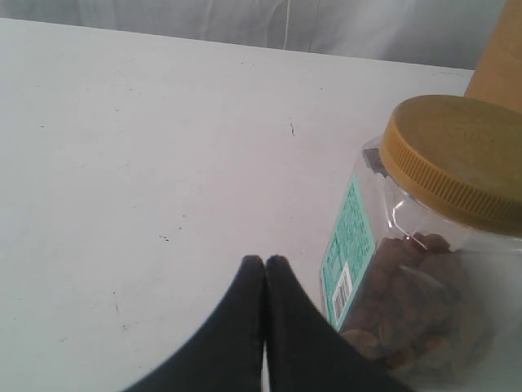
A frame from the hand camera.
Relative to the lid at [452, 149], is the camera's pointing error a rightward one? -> No.
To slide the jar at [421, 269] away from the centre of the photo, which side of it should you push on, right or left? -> Left.
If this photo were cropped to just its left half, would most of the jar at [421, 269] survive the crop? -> No.
